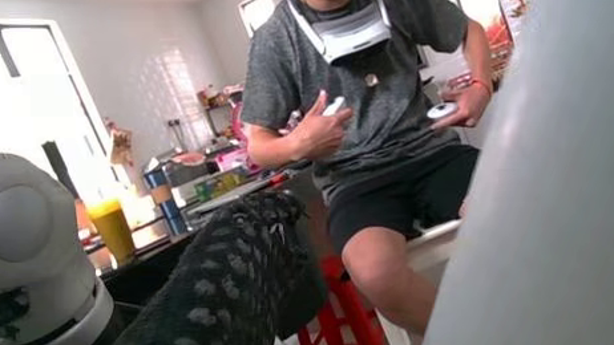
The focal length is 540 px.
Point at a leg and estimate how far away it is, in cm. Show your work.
Position in the image: (395, 289)
Edges: (367, 296), (411, 270)
Size in pixels = sqrt((411 - 367)**2 + (296 - 270)**2) = 51 px
Actual size ~ 8.9 cm
Depth = focal length * actual size / size in pixels = 540 * 8.9 / 51 = 94.2 cm
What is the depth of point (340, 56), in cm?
102.8
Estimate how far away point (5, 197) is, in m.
0.263
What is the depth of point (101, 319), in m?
0.320
